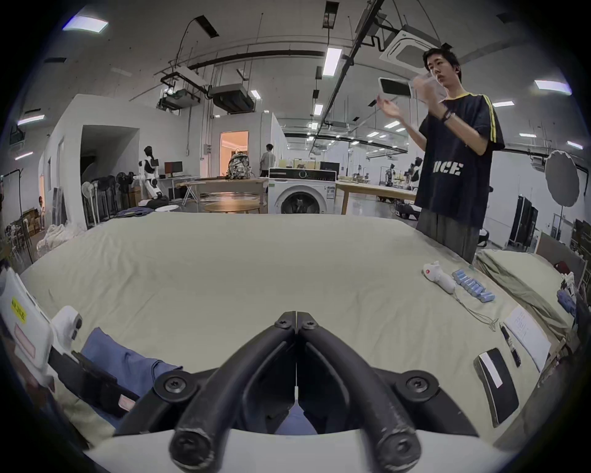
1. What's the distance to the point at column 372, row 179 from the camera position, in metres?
7.360
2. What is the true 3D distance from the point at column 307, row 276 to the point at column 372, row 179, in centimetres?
826.4
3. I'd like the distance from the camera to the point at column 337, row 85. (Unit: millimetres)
3857
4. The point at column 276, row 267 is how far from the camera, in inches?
18.4
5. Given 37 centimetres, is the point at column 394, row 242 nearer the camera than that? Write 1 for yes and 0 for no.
0
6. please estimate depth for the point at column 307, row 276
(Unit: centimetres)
43.2
